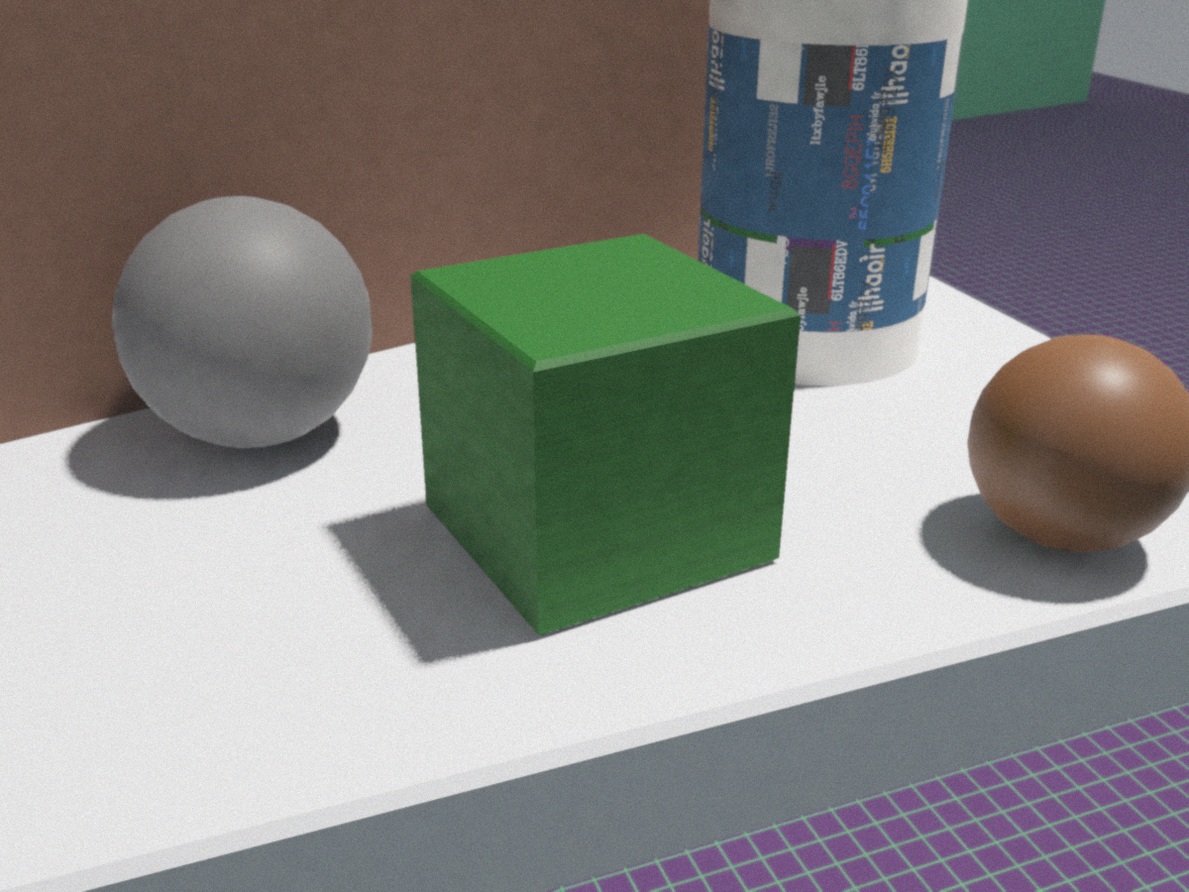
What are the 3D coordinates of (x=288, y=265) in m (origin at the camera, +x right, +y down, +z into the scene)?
(-0.064, -0.038, 0.252)

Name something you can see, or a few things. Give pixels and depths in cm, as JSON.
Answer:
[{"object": "cube", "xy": [603, 422], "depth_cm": 20.1}]

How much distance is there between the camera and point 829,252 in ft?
0.97

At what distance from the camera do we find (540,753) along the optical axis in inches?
7.36

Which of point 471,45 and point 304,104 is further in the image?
point 471,45

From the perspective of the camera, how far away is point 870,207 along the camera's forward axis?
29.2 centimetres

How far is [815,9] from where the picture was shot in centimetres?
27.2

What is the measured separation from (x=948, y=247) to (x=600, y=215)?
312.8cm

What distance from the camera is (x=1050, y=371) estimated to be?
0.733 ft

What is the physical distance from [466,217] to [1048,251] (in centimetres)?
323.4

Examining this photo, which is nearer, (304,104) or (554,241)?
(304,104)

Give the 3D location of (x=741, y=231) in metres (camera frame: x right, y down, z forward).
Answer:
(0.038, -0.055, 0.304)

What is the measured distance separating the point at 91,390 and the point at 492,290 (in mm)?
125

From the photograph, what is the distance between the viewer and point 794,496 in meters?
0.26

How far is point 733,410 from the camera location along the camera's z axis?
214 millimetres

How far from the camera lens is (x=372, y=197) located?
1.029 ft

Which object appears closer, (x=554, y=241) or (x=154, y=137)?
(x=154, y=137)

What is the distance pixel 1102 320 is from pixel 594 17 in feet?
8.99
